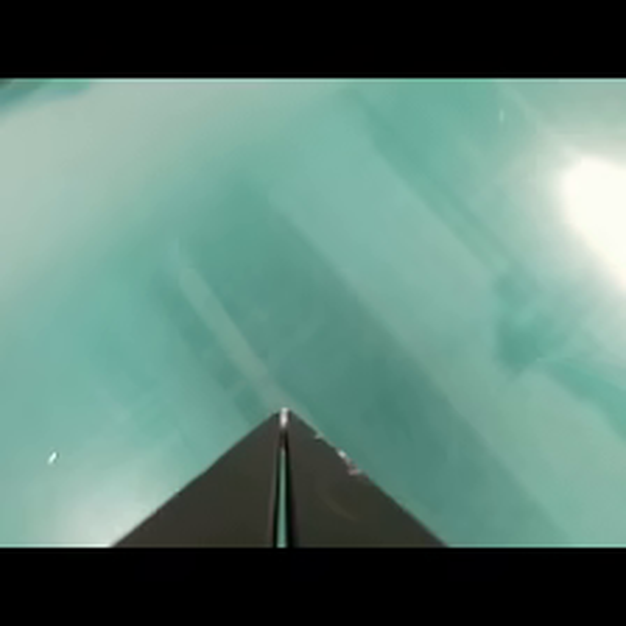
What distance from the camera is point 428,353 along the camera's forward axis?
1.587 ft

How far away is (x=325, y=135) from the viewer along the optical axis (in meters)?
0.54

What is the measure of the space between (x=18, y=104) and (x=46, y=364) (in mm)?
218

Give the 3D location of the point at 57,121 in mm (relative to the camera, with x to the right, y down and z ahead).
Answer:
(-188, -162, 537)

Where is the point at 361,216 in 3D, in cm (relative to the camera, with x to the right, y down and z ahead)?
(5.4, -8.3, 51.6)

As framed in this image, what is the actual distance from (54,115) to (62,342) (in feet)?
0.62

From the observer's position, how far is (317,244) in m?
0.51

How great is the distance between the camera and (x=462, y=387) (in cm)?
47.6

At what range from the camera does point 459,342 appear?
1.592ft

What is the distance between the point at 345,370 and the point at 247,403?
7.4 cm

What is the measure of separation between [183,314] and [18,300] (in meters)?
0.12

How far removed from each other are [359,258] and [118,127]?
0.22m

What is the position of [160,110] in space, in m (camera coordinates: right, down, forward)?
(-0.106, -0.172, 0.541)

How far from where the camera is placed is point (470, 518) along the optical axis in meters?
0.45

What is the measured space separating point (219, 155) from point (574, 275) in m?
0.29

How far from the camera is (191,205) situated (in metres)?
0.52

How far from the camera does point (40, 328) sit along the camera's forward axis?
491 mm

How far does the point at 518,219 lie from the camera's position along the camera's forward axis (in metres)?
0.51
